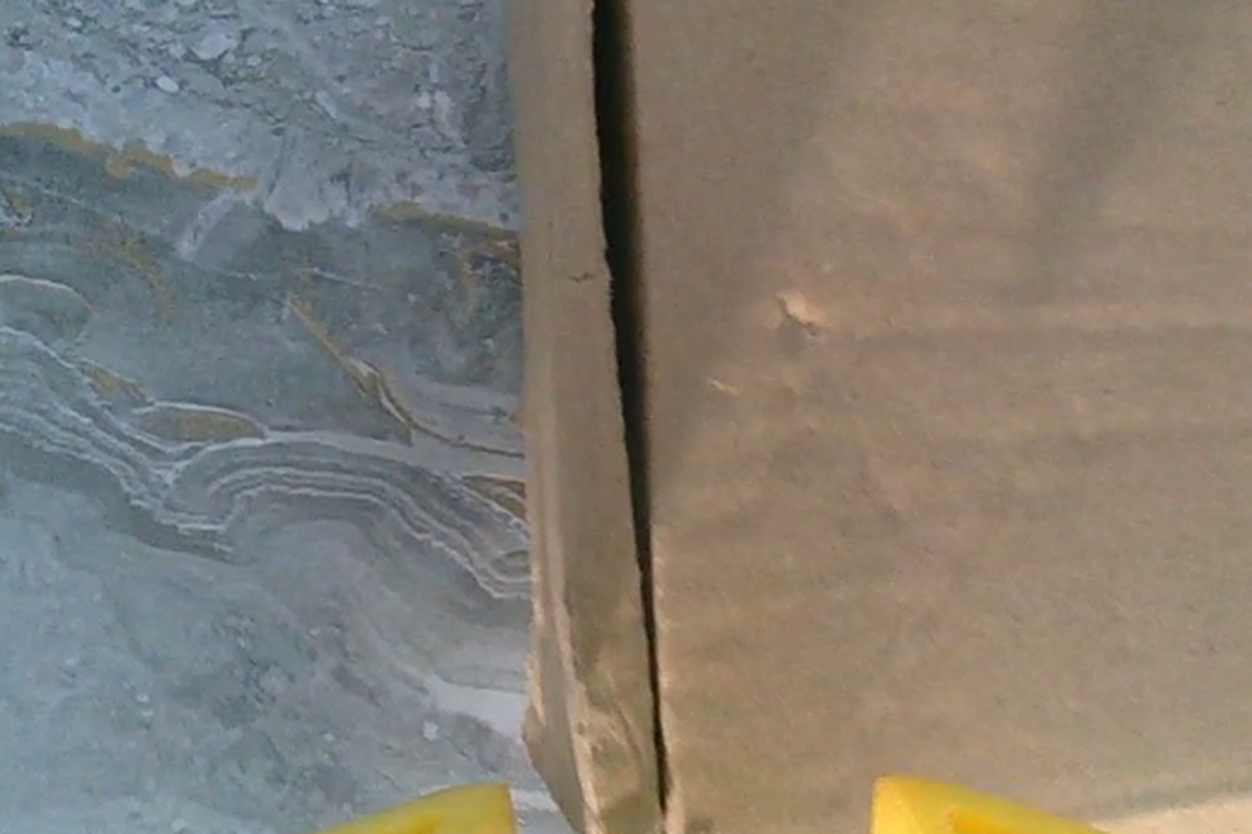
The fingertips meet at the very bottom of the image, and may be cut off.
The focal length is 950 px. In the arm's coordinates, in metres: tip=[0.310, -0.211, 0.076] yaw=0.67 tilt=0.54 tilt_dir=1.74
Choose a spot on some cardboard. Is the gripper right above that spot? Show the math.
Cardboard: at (1030, 262)
Where the gripper would land: (600, 727)
Offset right in the picture ≈ 0.074 m
Offset up in the picture ≈ 0.073 m
Picture right, in the arm's axes = (cos(yaw), sin(yaw)) = (cos(0.67), sin(0.67)) = (0.784, 0.621)
Picture up, in the arm's axes = (-sin(yaw), cos(yaw)) = (-0.621, 0.784)
Move = offset right × picture right + offset up × picture up = 0.074 × (0.784, 0.621) + 0.073 × (-0.621, 0.784) = (0.013, 0.103) m
New position = tip + move = (0.310, -0.211) + (0.013, 0.103) = (0.323, -0.108) m
Distance to move = √(0.013² + 0.103²) = 0.104 m
Lined up (within 0.02 m)? 0.104 ≥ 0.02, so no
